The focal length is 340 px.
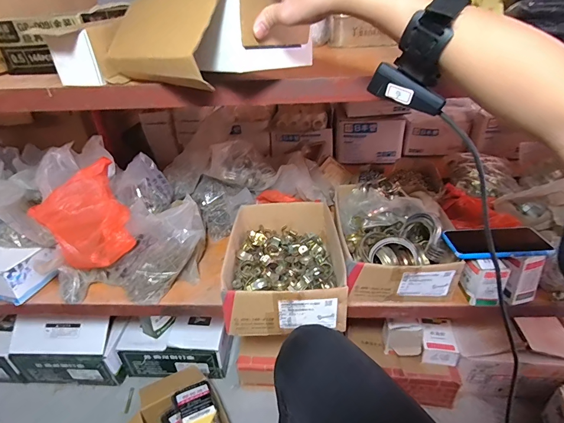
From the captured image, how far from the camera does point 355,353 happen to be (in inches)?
17.44

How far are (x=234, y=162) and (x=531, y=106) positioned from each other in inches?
24.03

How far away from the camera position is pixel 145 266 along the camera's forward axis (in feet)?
2.108

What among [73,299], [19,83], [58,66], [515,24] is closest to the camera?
[515,24]

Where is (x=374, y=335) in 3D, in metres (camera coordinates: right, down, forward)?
(0.220, 0.296, 0.818)

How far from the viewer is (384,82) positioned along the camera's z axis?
12.67 inches

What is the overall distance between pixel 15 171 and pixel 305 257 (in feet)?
2.128

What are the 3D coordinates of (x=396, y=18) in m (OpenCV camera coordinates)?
(0.094, -0.158, 0.281)

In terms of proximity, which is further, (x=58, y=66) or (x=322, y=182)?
(x=322, y=182)

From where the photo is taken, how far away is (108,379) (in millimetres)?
834

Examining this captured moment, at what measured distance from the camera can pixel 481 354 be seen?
0.706m

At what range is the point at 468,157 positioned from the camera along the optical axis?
36.21 inches

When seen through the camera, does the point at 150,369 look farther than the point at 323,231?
Yes

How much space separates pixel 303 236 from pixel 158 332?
1.407ft

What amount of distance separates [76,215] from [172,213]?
16.2 cm

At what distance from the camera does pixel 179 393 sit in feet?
2.405

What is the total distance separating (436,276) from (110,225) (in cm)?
57.8

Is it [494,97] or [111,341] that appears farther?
[111,341]

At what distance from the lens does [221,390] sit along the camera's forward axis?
0.828m

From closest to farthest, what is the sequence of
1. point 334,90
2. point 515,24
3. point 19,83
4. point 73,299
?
point 515,24 < point 334,90 < point 19,83 < point 73,299

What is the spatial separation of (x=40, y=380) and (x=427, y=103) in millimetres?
1055

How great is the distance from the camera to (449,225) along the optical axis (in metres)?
0.672

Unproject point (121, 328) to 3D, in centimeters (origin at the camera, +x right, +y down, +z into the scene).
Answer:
(-39.1, 28.6, 83.8)
